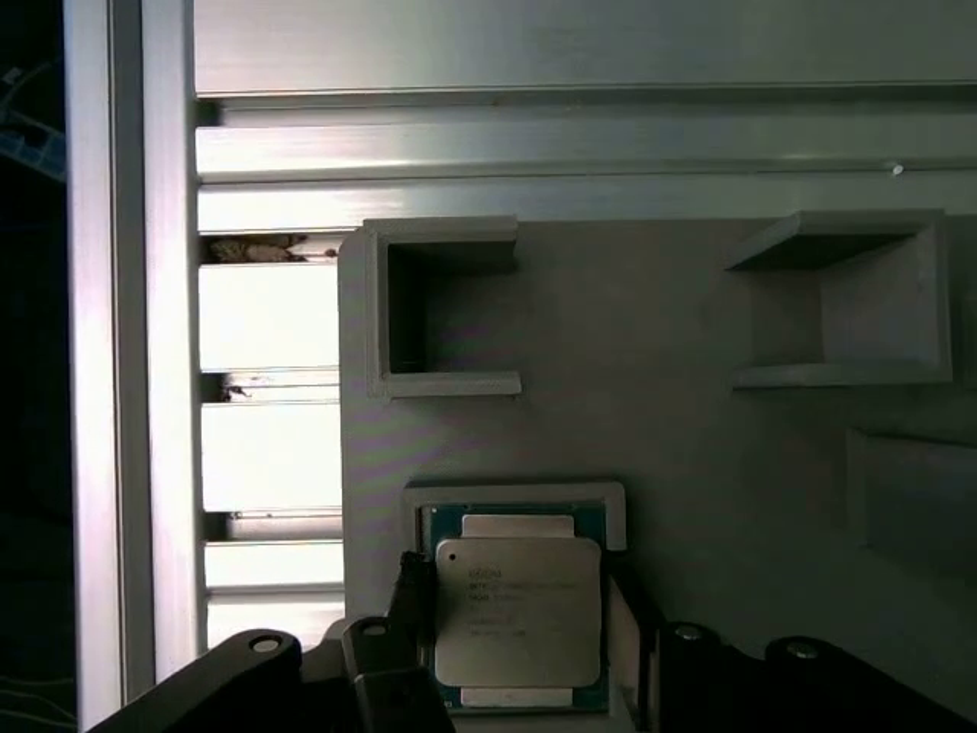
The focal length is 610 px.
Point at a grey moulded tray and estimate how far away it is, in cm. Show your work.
Pixel: (849, 301)
Edges: (751, 302), (946, 294)
Size in pixels = sqrt((946 - 751)^2 + (302 - 294)^2) = 195 px
Real size: about 4.7 cm
Depth = focal length * real size / size in pixels = 610 * 4.7 / 195 = 14.7 cm
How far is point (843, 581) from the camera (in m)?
0.167
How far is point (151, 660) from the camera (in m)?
0.172
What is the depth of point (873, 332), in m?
0.146
